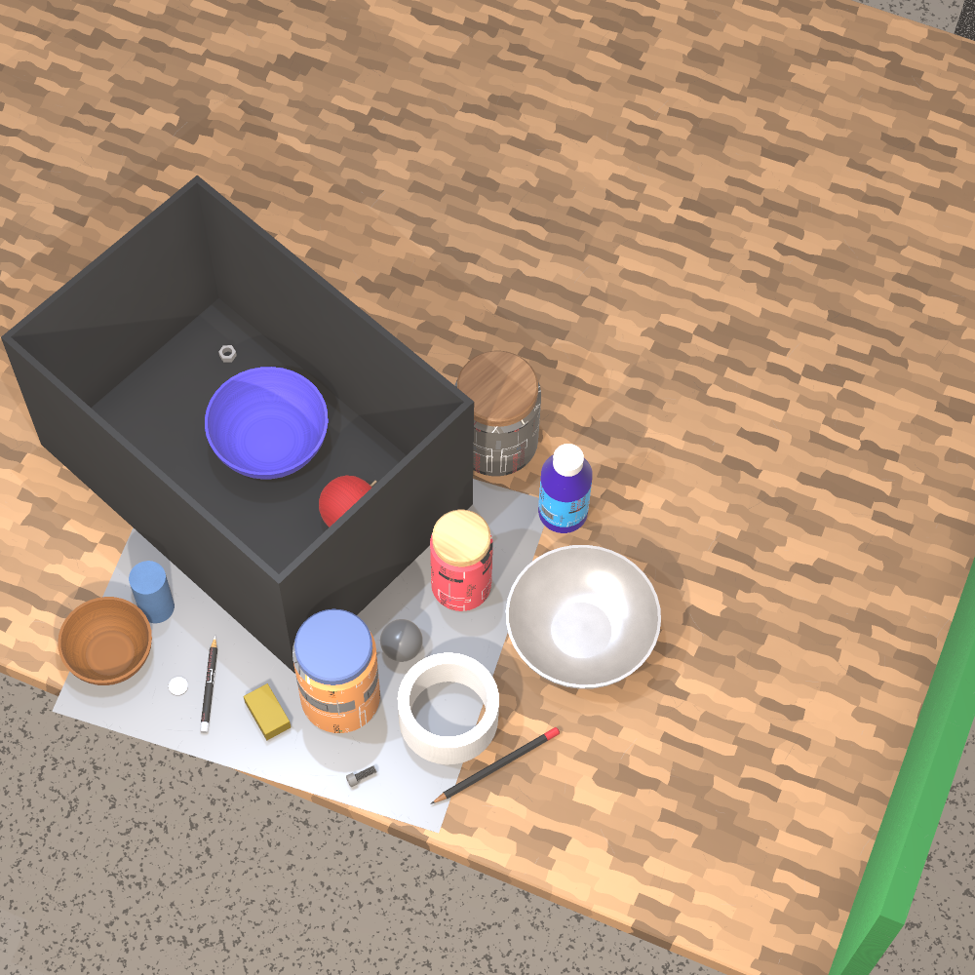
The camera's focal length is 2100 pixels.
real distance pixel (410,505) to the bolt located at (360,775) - 1ft
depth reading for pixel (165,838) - 10ft
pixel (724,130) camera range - 8ft
